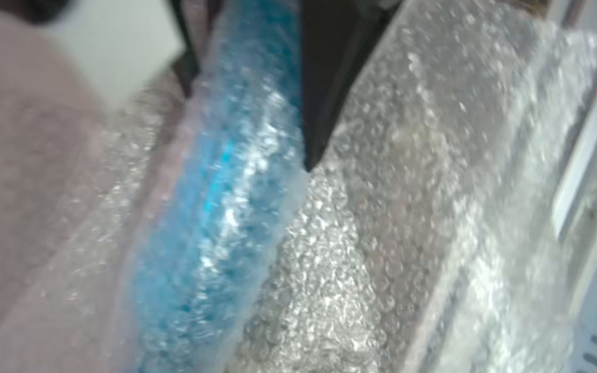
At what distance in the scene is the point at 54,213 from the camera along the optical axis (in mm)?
179

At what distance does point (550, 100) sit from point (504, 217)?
6.9 cm

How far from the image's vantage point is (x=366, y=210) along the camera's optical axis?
0.670 ft

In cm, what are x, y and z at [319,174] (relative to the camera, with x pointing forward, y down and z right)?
(20.2, -0.5, 1.1)

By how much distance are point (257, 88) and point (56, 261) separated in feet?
0.434

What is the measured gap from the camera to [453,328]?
205 mm

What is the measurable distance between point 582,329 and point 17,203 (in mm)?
323

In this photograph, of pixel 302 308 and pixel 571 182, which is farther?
pixel 571 182

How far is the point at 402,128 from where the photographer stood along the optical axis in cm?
21.2

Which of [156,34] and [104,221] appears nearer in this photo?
[156,34]

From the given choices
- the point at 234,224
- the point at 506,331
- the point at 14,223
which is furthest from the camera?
the point at 506,331

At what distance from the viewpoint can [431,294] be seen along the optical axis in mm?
205

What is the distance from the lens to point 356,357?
0.195 m

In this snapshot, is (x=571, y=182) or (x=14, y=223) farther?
(x=571, y=182)

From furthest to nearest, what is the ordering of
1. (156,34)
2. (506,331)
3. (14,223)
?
(506,331), (14,223), (156,34)

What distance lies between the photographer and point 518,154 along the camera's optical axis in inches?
8.72

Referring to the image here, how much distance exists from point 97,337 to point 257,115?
135 mm

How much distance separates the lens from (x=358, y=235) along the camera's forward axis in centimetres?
20.2

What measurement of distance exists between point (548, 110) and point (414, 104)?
0.081 meters

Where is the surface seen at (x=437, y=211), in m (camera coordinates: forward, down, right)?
(0.211, 0.015, 0.078)

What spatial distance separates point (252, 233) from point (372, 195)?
82mm

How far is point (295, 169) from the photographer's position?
0.527ft

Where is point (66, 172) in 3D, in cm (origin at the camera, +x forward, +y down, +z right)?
(18.2, -0.6, -12.0)
